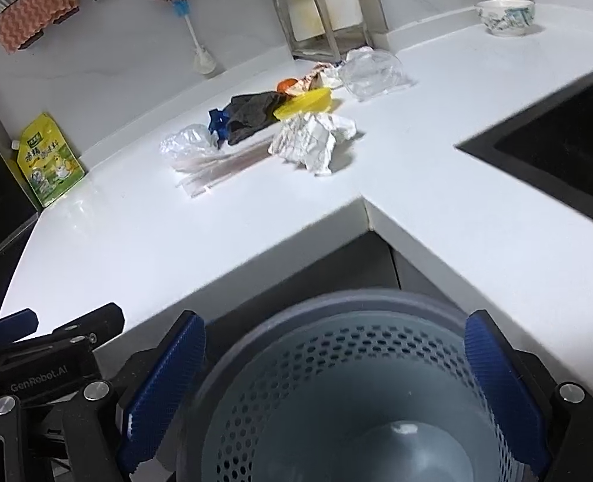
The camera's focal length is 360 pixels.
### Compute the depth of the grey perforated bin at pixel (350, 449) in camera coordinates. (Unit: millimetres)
397mm

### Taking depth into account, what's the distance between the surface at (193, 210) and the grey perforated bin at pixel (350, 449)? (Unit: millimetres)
339mm

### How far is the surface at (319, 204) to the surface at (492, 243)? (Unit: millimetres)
143mm

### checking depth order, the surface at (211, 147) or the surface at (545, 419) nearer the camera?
the surface at (545, 419)

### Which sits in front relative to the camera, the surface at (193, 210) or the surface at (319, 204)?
the surface at (319, 204)

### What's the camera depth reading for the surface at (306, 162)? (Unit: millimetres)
328mm

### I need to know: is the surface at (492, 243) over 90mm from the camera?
yes

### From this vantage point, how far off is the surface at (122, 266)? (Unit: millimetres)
340mm

